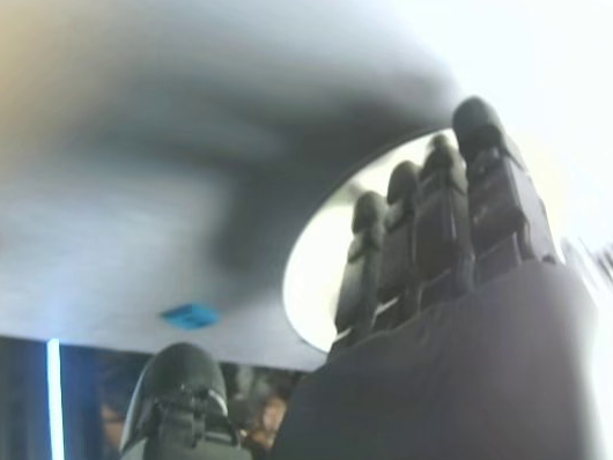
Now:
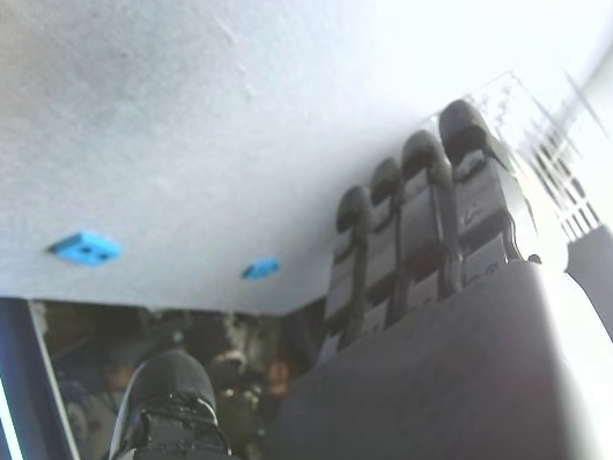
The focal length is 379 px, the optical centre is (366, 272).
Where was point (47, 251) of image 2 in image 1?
[160, 316]
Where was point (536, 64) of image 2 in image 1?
out of view
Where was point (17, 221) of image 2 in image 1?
[146, 293]
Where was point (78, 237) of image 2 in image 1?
[188, 308]
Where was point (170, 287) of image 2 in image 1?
[240, 346]
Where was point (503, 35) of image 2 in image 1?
[611, 165]
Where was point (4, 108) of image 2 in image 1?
[184, 212]
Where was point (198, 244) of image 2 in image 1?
[281, 314]
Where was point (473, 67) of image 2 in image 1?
[575, 188]
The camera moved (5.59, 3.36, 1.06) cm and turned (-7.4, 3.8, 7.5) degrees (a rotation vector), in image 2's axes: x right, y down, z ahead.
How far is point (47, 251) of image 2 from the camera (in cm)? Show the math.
In image 1: (160, 316)
Lens distortion: small
Corrected for the turn = (160, 316) rotated by (7.4, -3.8, -7.5) degrees = (133, 297)
Parallax in x = 133 - 47 = 86 px
Pixels from centre = 133 - 366 = -233 px
Depth = (focal length * move right - pixels from centre * move ahead) / parallax = (379 * 5.59 - (-233) * 1.06) / 86 = (2118.61 - (-246.98)) / 86 = 2365.59 / 86 = 27.5 cm
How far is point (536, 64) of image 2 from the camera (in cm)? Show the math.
In image 1: out of view, so can't triangulate
Estimated depth ~ 35.1 cm
